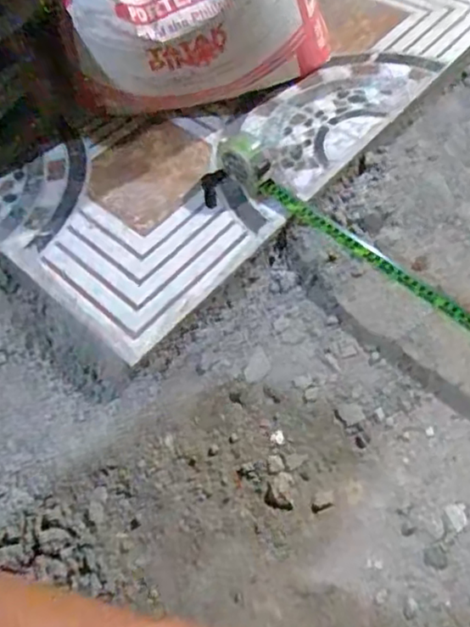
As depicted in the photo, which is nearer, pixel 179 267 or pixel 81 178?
pixel 179 267

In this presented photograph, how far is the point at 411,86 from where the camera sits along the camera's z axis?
845mm

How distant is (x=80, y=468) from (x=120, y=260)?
0.23m

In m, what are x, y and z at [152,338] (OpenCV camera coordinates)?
(-0.085, 0.022, 0.692)

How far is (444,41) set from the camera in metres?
0.89

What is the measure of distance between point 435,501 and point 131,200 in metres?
0.48

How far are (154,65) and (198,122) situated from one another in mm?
176

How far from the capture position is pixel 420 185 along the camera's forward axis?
2.631ft

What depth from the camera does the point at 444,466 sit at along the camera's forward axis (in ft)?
2.05

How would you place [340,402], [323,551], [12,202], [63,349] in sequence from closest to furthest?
[323,551]
[340,402]
[63,349]
[12,202]

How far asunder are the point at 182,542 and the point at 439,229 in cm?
45.0

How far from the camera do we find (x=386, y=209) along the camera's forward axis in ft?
2.57

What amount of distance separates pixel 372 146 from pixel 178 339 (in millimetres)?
355

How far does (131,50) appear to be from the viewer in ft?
2.30

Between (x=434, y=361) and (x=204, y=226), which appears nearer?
(x=434, y=361)

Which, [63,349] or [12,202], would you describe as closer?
[63,349]

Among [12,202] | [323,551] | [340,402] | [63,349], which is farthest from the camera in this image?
[12,202]

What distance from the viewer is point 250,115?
2.800ft

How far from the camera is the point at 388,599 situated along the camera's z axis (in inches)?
22.67

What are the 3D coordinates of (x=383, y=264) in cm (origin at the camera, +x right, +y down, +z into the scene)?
(16.5, -5.5, 69.9)

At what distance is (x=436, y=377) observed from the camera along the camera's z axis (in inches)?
26.68

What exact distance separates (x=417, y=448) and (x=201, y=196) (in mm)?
384

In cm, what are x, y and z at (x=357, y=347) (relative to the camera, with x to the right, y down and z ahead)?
(13.5, 3.4, 70.8)
